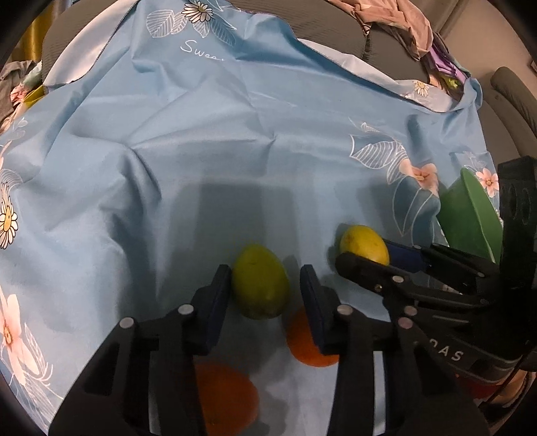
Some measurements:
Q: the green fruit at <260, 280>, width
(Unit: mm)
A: 30 mm
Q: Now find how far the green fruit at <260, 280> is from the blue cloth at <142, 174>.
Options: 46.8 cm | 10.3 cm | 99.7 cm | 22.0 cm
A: 10.3 cm
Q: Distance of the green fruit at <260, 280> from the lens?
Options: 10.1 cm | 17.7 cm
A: 10.1 cm
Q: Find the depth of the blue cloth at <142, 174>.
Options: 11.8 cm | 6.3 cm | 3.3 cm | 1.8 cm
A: 11.8 cm
